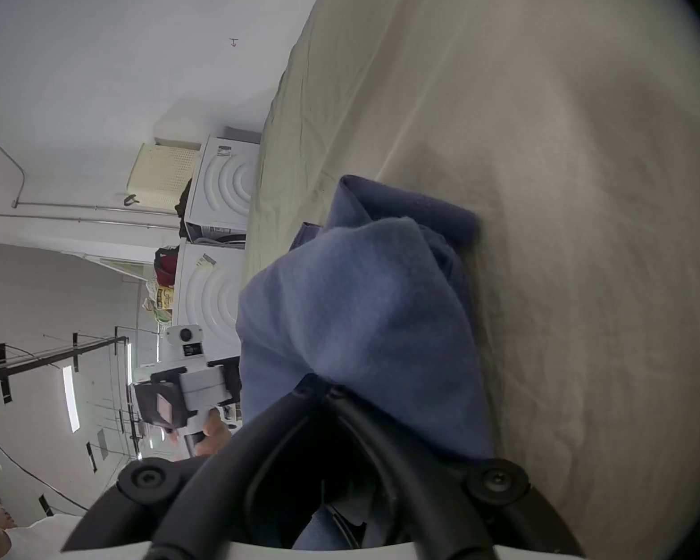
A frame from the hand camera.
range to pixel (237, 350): 1.15 meters.
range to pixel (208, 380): 0.22 meters.
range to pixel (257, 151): 1.27 meters.
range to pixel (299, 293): 0.08 meters.
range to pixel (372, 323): 0.07 meters.
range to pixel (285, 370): 0.10 meters.
